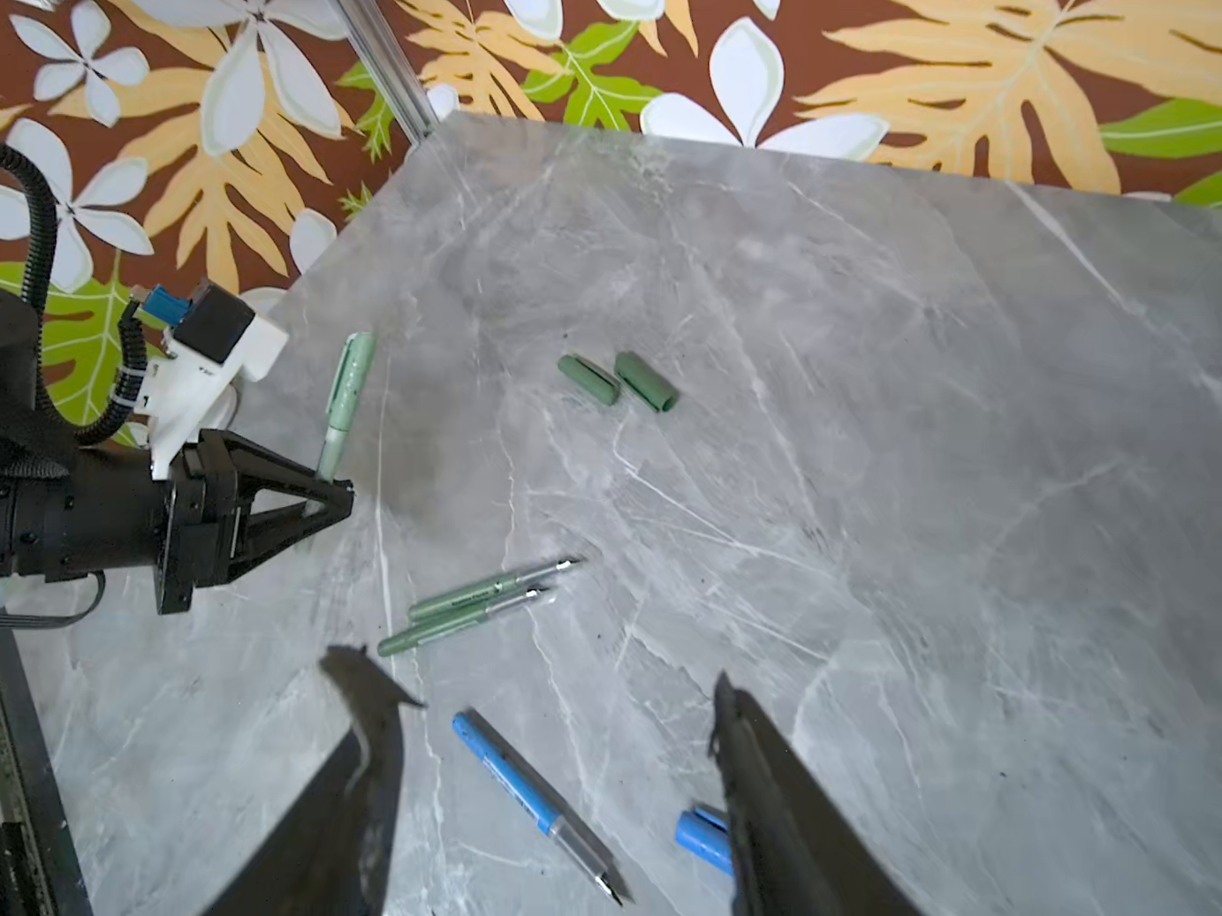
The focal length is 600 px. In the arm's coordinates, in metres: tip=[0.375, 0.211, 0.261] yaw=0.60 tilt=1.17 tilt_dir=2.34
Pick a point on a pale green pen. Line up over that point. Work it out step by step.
Pale green pen: at (510, 581)
Spot straight below the gripper: (743, 836)
Error right in the picture: about -0.119 m
Error up in the picture: about 0.129 m
Picture right, in the arm's axes = (cos(yaw), sin(yaw)) = (cos(0.60), sin(0.60)) = (0.825, 0.565)
Picture up, in the arm's axes = (-sin(yaw), cos(yaw)) = (-0.565, 0.825)
Move = error right * picture right + error up * picture up = -0.119 * (0.825, 0.565) + 0.129 * (-0.565, 0.825) = (-0.171, 0.039) m
New position = tip + move = (0.375, 0.211) + (-0.171, 0.039) = (0.204, 0.250) m
Distance to move = sqrt((-0.171)^2 + 0.039^2) = 0.175 m
Already lined up (within 0.02 m)? 0.175 >= 0.02, so no
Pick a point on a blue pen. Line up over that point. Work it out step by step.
Blue pen: at (510, 776)
Spot straight below the gripper: (743, 836)
Error right in the picture: about -0.115 m
Error up in the picture: about 0.028 m
Picture right, in the arm's axes = (cos(yaw), sin(yaw)) = (cos(0.60), sin(0.60)) = (0.825, 0.565)
Picture up, in the arm's axes = (-sin(yaw), cos(yaw)) = (-0.565, 0.825)
Move = error right * picture right + error up * picture up = -0.115 * (0.825, 0.565) + 0.028 * (-0.565, 0.825) = (-0.111, -0.042) m
New position = tip + move = (0.375, 0.211) + (-0.111, -0.042) = (0.264, 0.169) m
Distance to move = sqrt((-0.111)^2 + (-0.042)^2) = 0.119 m
Already lined up (within 0.02 m)? 0.119 >= 0.02, so no
